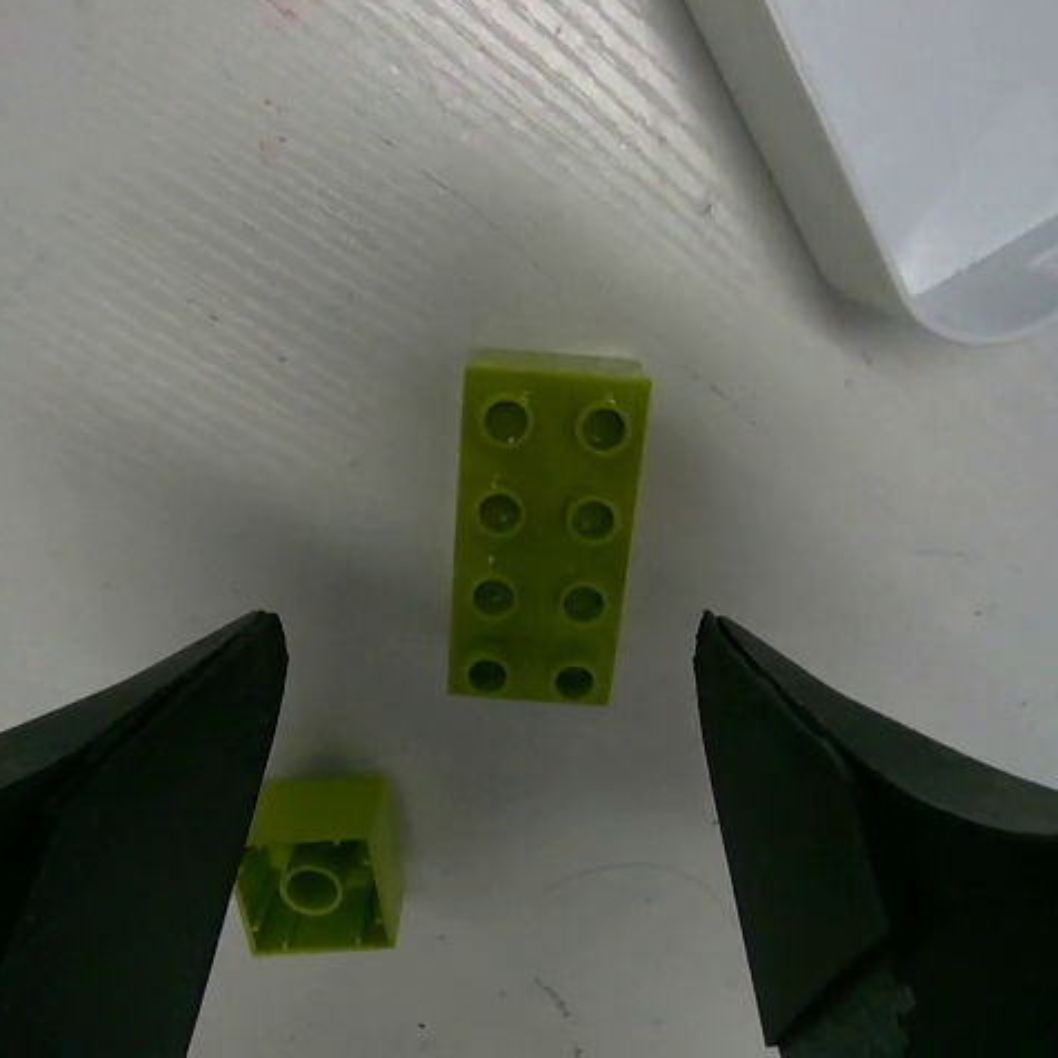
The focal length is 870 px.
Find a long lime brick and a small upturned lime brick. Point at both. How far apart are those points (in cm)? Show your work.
Long lime brick: at (547, 525), depth ≈ 15.2 cm
Small upturned lime brick: at (321, 865), depth ≈ 17.8 cm
Offset in the image plane ≈ 8.3 cm
Depth offset = 17.8 − 15.2 = 2.6 cm
Straight-line distance = √(offset in the image plane² + depth offset²) = √(8.3² + 2.6²) = 8.7 cm
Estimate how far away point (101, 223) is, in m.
0.15
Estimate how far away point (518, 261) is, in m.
0.15
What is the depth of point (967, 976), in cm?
6.3
